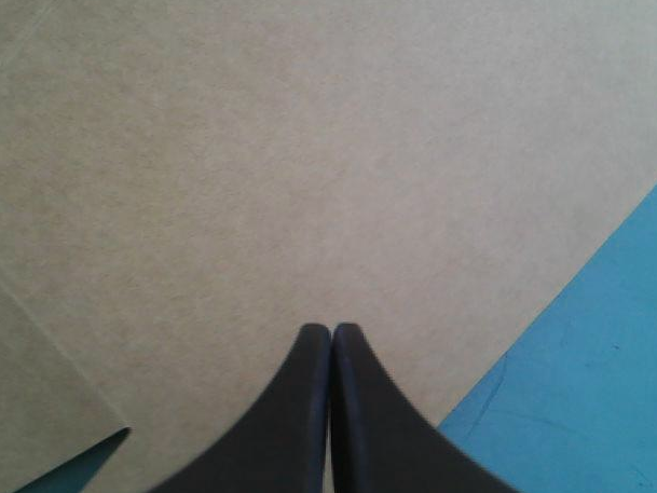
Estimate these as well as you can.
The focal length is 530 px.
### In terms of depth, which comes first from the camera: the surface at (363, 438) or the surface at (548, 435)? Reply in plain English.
It's the surface at (363, 438).

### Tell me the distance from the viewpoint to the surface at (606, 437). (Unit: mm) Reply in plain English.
Its depth is about 268 mm.

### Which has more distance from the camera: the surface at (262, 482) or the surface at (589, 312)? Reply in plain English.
The surface at (589, 312) lies farther out.

